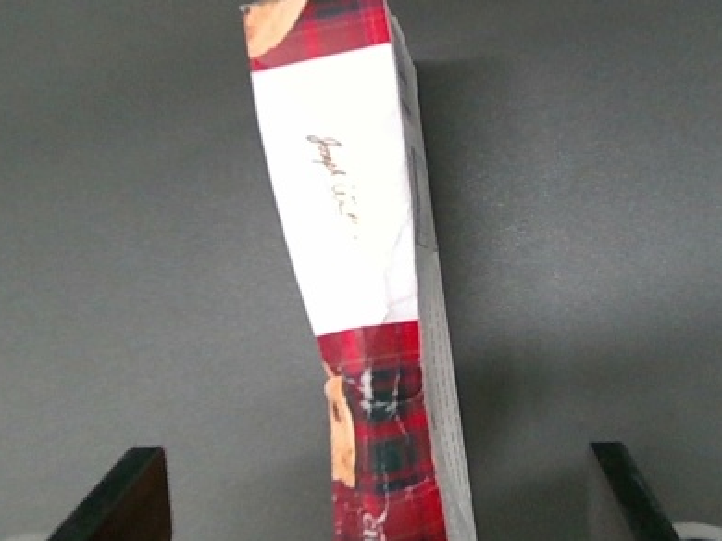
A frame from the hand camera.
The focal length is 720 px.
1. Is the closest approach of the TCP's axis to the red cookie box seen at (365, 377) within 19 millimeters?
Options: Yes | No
Yes
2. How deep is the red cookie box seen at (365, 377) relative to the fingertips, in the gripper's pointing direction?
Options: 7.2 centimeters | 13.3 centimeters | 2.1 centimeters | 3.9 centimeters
2.1 centimeters
